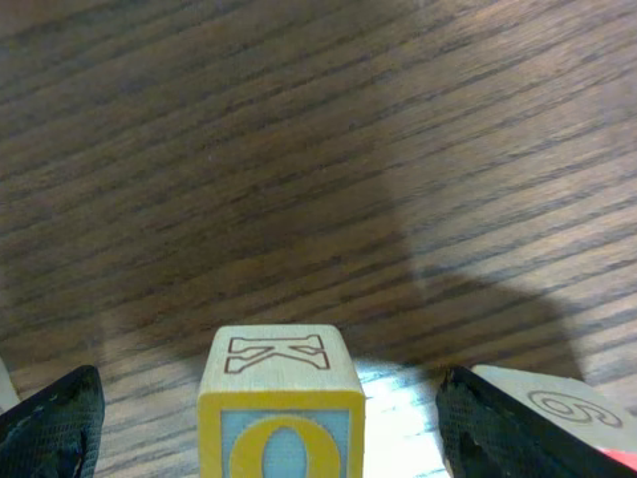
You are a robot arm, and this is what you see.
Query: Tell me the sideways distance I'd have to cover to line up with the yellow-faced cube. (Unit: mm) Positive means right.
Result: 3
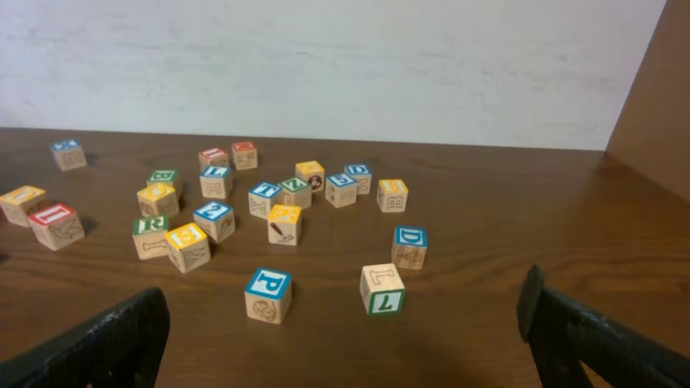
Query: Tell me the sideways distance I'd have to cover to line up with the yellow-faced cube near x=188, y=238. (Unit: mm) Use signs: + is right.
Result: -143
